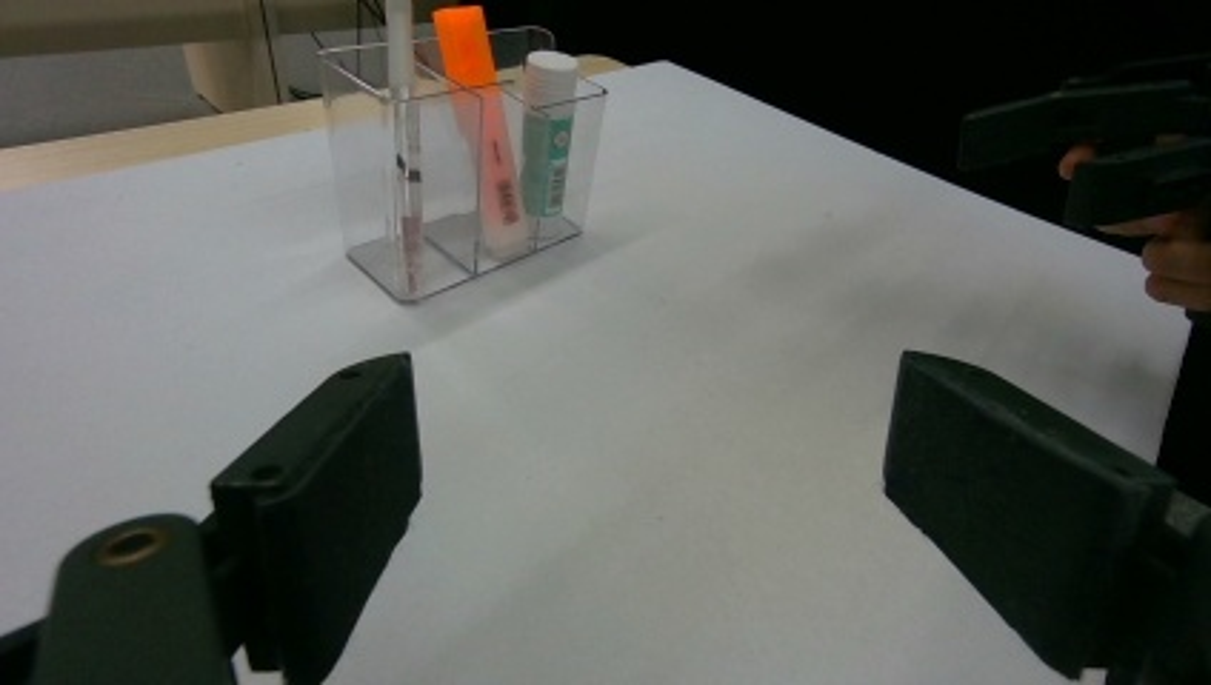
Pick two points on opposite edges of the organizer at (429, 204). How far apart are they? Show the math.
Real size ≈ 13.4 cm
Edge pixels: (335, 179), (596, 150)
Size in pixels = √((596 - 335)² + (179 - 150)²) = 263 px
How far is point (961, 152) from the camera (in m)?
0.281
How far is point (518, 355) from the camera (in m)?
0.290
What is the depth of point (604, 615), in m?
0.202
